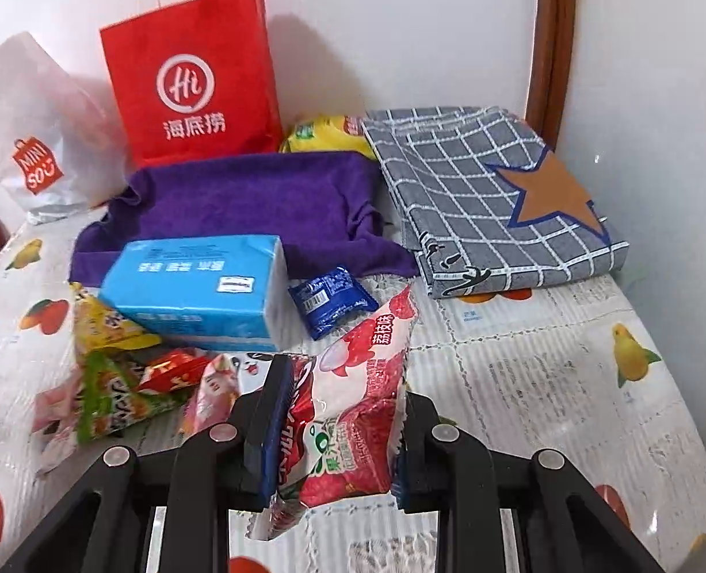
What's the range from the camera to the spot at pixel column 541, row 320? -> 29.2 cm
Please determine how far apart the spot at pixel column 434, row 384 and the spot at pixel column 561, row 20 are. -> 61.1 cm
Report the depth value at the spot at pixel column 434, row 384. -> 25.4 cm
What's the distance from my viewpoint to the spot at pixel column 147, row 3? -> 35.2 cm
